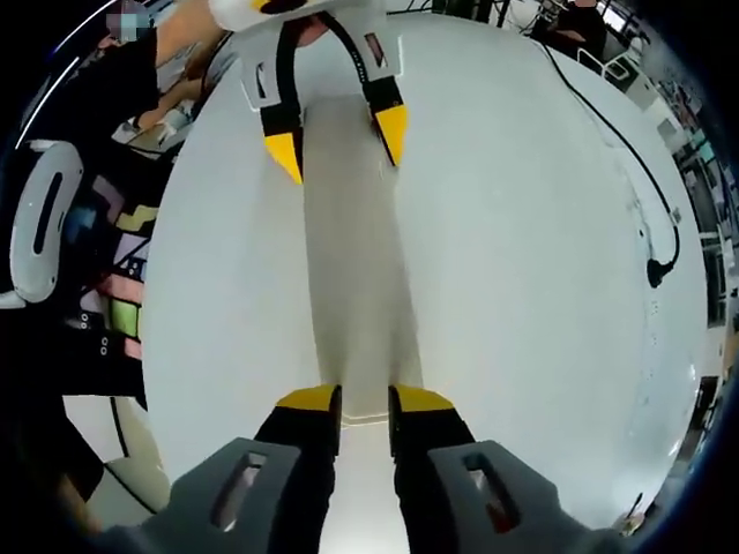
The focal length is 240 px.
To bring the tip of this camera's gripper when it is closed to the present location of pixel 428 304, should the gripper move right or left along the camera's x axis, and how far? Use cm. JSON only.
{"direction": "right", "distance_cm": 3.0}

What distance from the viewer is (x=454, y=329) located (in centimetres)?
15.1

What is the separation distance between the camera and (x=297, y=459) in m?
0.051

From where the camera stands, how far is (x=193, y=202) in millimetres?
187

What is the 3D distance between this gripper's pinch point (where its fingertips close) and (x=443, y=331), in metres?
0.050

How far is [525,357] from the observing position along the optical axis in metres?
0.143

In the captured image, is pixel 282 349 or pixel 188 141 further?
pixel 188 141

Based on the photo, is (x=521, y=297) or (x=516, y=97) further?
(x=516, y=97)

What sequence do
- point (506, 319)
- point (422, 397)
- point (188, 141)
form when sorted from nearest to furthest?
1. point (422, 397)
2. point (506, 319)
3. point (188, 141)

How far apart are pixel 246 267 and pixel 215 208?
0.234 feet

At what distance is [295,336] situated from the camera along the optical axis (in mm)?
158

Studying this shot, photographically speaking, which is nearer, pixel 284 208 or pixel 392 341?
pixel 392 341

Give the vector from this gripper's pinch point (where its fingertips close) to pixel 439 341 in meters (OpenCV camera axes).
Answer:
(0.036, -0.013, 0.023)

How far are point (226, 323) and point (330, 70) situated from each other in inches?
11.43

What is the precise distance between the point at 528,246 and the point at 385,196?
11.7 centimetres

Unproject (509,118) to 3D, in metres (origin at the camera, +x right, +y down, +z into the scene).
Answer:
(0.150, -0.165, 0.182)

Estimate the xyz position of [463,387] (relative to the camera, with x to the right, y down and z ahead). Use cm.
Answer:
(6.6, 7.5, 14.3)

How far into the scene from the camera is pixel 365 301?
131 mm

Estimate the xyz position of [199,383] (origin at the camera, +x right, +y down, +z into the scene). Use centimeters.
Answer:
(-14.0, 9.0, 15.5)

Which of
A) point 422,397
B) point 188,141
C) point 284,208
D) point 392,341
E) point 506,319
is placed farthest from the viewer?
point 188,141

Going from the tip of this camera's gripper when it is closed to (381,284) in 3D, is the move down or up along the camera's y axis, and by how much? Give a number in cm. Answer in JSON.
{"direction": "up", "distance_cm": 5.1}

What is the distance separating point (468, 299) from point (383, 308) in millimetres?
64

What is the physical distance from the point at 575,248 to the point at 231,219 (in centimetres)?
29.7

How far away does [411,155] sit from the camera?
0.583ft

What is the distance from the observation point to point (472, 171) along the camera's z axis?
0.171 m

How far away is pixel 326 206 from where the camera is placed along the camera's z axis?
0.144 metres

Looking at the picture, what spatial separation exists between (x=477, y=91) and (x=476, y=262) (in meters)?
0.203
